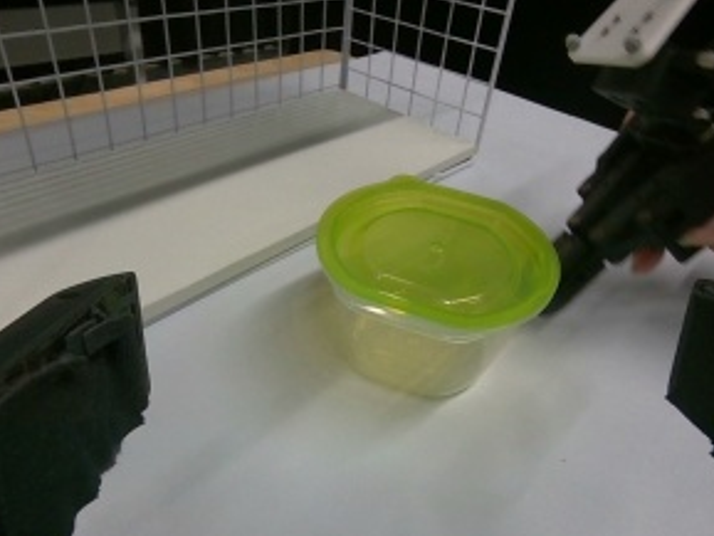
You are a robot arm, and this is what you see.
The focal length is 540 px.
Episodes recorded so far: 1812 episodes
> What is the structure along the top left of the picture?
It is a wire grid rack with a white board at its base.
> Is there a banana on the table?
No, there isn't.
> So how far away from us is pixel x=196, y=245 in this picture, in mm?
It's roughly 294 millimeters from the lens.
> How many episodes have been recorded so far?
1812 episodes
> Estimate the distance from the camera to the overhanging lid at x=438, y=248. Report lengths in mm.
247 millimeters from the camera.
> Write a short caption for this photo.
A clear plastic tub with a green top sits on a white table between dark robot grippers.
